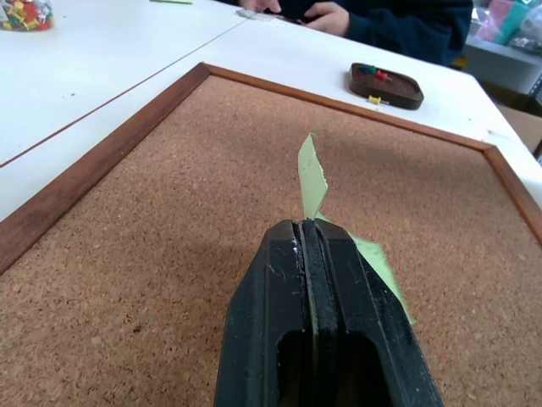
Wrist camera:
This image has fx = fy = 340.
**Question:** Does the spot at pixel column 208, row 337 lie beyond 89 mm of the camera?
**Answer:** Yep

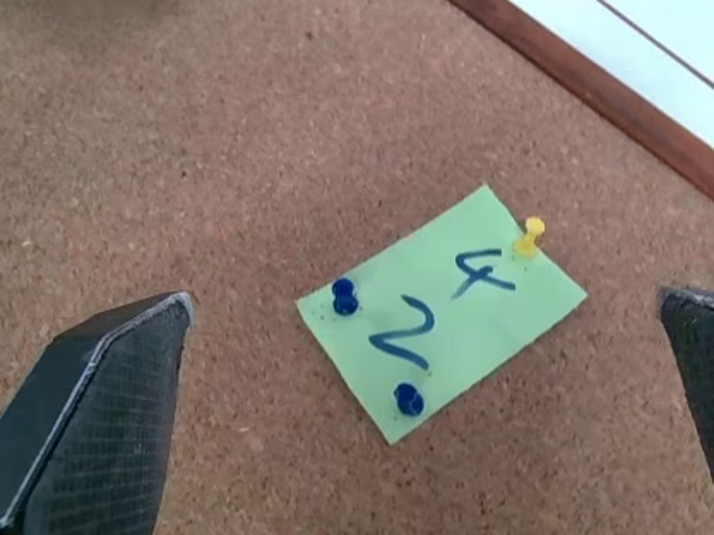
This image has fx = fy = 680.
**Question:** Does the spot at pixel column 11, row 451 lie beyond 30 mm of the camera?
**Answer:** Yep

